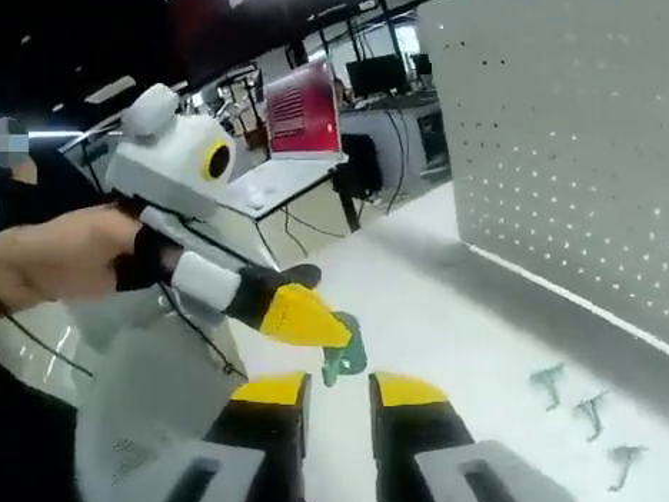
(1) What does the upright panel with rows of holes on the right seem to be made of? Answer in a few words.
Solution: Painted metal or board
(2) How far does the camera sit from point 359,73, in centimeters? Answer in JSON.
Solution: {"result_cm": 252.5}
(3) ok so point 503,73 and point 476,291, which one is further away from the camera in this shot
Answer in JSON.
Solution: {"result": "point 476,291"}
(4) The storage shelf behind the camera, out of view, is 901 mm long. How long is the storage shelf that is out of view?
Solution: The storage shelf is 901 mm long.
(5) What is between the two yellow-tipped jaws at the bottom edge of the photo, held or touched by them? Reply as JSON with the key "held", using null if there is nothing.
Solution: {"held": null}
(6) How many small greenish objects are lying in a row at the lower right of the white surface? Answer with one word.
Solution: Three
